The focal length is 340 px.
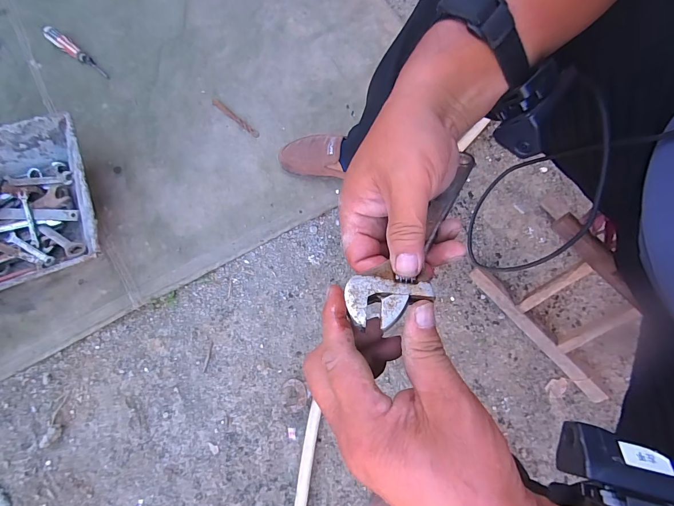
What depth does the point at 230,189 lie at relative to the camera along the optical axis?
2.370 ft

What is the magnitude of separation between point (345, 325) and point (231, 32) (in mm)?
877

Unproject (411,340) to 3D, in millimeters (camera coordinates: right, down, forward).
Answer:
(43, 50, 198)

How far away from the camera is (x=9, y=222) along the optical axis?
0.651 meters

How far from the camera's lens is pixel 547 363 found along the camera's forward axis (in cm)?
68.3

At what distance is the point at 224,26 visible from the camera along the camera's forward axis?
82.3cm

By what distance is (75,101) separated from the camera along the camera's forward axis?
757 millimetres

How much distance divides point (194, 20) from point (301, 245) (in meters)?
0.614

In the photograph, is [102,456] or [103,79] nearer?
[102,456]

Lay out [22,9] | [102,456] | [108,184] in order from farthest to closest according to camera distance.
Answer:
[22,9] > [108,184] > [102,456]

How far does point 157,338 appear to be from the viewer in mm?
666

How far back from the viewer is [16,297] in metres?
0.651

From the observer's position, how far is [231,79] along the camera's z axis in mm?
791

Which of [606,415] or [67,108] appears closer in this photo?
[606,415]

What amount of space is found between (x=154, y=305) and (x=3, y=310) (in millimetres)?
267

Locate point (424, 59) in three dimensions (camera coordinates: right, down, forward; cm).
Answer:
(5.7, -12.6, 22.4)

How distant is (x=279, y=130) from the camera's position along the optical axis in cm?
75.3

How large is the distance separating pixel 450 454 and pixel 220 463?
598 millimetres

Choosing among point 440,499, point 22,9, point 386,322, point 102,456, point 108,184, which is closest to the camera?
point 440,499

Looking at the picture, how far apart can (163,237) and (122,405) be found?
32.0 centimetres

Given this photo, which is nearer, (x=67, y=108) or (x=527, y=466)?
(x=527, y=466)

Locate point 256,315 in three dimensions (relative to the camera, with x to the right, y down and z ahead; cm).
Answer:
(-16.0, 12.5, 68.4)

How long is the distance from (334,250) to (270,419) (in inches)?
13.72
